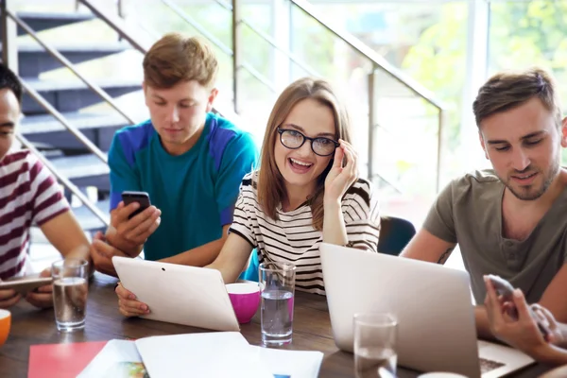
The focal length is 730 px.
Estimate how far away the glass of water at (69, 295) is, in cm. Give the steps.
Endpoints: (65, 260), (67, 331)
Physical size ≈ 14.6 cm
Size in the image = √((67 − 65)² + (331 − 260)²) = 71 px
Distance = focal length × physical size ÷ size in the image = 730 × 14.6 ÷ 71 = 150.1 cm
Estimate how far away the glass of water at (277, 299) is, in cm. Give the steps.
Endpoints: (277, 262), (277, 346)
Physical size ≈ 16.6 cm
Size in the image = 346 − 262 = 84 px
Distance = focal length × physical size ÷ size in the image = 730 × 16.6 ÷ 84 = 144.3 cm
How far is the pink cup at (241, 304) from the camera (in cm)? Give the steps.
Endpoints: (243, 281), (243, 323)
Physical size ≈ 8.8 cm
Size in the image = 323 − 281 = 42 px
Distance = focal length × physical size ÷ size in the image = 730 × 8.8 ÷ 42 = 153.0 cm
